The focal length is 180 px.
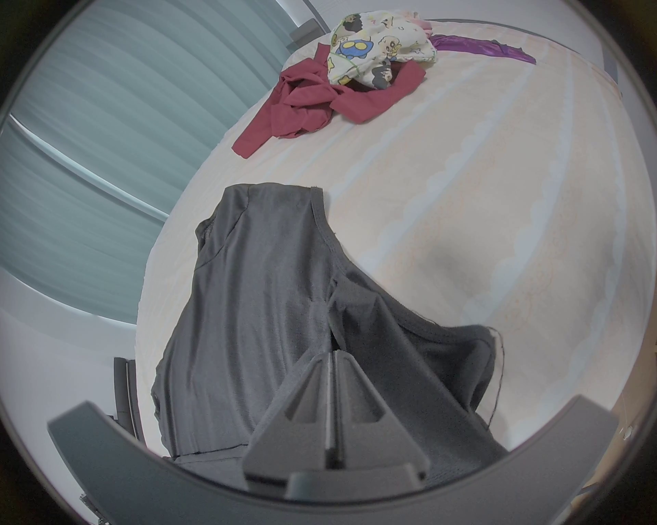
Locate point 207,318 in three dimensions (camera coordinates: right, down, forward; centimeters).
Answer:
(-16.8, 7.7, 21.2)

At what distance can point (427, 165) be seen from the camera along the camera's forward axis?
0.128 m

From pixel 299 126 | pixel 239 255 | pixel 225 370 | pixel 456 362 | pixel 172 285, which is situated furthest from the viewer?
pixel 172 285

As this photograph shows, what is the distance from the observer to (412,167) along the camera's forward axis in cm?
13.5

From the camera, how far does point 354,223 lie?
0.482ft

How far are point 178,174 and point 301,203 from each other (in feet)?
4.931

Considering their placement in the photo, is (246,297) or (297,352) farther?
(246,297)

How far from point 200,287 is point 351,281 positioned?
236mm

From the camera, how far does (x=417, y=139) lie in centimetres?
14.1

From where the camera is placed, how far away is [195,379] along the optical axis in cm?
18.9

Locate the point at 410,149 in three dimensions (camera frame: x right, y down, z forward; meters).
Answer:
(0.078, -0.107, 0.141)

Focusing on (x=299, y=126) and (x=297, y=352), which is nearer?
(x=297, y=352)

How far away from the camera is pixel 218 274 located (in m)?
0.225

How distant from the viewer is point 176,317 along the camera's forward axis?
29.2 centimetres

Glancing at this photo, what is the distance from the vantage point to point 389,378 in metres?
0.092

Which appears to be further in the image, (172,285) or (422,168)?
(172,285)

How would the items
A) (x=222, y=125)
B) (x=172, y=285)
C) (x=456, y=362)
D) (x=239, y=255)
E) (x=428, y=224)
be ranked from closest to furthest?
(x=456, y=362), (x=428, y=224), (x=239, y=255), (x=172, y=285), (x=222, y=125)

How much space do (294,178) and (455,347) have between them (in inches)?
9.24

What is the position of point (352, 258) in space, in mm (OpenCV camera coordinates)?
(19, -4, 138)

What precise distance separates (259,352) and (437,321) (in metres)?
0.144

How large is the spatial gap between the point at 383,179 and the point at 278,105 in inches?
10.36

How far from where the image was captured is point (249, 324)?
0.525 feet

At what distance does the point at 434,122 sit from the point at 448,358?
0.694ft
